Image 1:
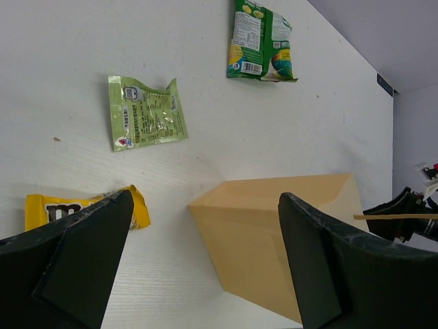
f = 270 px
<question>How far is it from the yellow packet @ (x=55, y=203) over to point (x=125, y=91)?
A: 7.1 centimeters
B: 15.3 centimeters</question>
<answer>B</answer>
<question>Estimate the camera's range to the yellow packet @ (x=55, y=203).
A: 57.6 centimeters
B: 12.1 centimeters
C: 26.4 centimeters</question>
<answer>C</answer>
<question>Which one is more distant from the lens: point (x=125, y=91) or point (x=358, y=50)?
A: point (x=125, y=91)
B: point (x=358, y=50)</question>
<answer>B</answer>
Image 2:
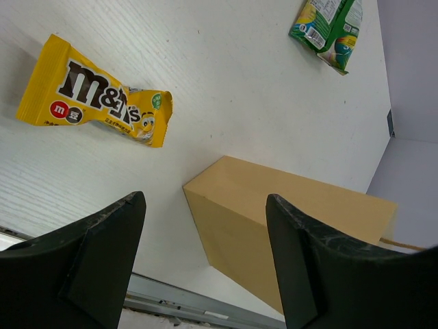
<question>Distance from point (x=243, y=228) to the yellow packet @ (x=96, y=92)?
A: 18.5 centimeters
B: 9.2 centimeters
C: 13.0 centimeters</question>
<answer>A</answer>
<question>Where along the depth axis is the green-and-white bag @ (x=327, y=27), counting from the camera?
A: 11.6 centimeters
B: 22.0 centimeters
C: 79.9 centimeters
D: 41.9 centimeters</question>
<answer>D</answer>
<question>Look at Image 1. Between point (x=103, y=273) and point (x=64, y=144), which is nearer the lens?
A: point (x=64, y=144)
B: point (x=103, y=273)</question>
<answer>B</answer>
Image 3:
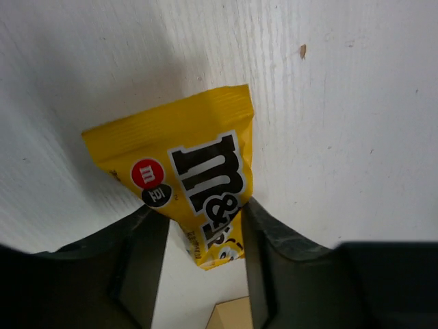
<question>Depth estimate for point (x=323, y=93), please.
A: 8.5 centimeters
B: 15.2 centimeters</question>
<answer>B</answer>
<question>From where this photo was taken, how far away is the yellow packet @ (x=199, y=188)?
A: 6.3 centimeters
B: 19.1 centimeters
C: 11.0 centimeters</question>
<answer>C</answer>
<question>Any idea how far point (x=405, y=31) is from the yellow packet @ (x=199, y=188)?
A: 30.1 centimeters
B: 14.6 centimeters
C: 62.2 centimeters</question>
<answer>B</answer>
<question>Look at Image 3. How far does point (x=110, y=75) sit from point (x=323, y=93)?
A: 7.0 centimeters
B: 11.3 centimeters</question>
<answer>B</answer>
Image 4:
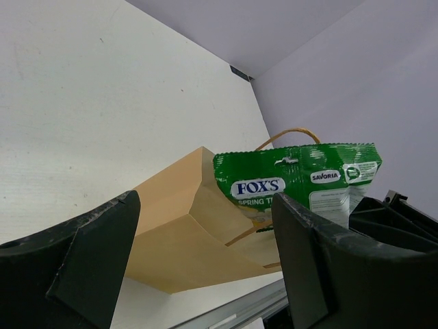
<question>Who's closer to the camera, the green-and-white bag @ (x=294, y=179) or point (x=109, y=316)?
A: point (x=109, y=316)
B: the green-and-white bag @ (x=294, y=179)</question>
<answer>A</answer>
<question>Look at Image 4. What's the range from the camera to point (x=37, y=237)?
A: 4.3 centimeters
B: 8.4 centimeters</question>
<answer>B</answer>
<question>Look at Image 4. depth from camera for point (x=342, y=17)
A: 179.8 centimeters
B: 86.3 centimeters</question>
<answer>B</answer>
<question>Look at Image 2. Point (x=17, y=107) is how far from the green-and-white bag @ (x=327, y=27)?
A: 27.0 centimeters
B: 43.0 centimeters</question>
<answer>B</answer>
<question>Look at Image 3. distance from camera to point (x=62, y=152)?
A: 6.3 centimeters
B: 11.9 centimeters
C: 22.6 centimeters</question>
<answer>B</answer>
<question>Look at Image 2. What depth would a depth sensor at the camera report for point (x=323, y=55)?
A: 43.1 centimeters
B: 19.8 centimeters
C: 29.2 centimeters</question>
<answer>A</answer>
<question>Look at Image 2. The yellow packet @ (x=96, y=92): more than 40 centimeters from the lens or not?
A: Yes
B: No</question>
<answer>B</answer>
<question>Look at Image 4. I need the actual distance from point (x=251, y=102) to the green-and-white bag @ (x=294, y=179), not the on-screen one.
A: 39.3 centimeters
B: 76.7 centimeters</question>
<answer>B</answer>
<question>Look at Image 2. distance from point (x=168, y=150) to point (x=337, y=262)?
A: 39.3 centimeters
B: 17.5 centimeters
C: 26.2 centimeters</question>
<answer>C</answer>
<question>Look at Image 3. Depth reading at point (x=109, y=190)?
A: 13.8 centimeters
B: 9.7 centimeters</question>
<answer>A</answer>
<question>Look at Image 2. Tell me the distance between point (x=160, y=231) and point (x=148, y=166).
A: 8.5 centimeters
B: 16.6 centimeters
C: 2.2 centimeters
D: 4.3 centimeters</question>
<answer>A</answer>
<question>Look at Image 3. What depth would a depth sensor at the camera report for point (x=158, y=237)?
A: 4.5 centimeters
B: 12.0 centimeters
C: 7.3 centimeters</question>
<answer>B</answer>
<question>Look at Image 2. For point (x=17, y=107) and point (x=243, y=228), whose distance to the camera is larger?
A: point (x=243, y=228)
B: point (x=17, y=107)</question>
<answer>A</answer>
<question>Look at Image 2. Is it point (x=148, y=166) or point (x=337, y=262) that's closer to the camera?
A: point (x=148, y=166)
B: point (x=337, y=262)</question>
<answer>B</answer>
